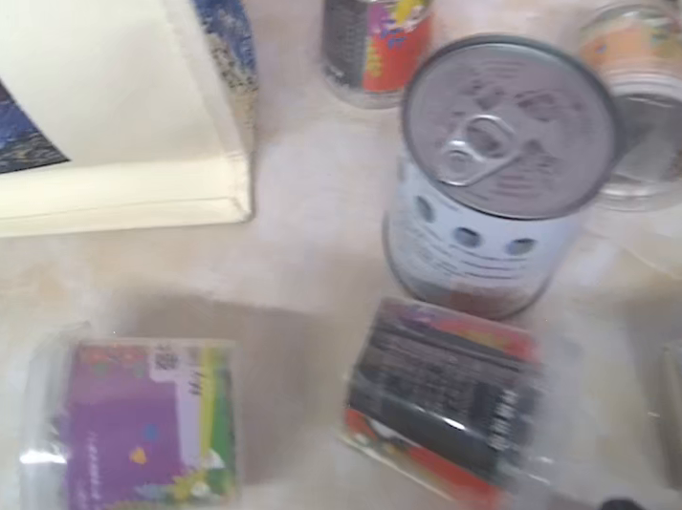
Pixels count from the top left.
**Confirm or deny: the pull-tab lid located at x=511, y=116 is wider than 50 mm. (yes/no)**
yes

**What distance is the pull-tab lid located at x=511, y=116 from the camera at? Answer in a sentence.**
The distance from the camera to the pull-tab lid located at x=511, y=116 comes out to 228 mm.

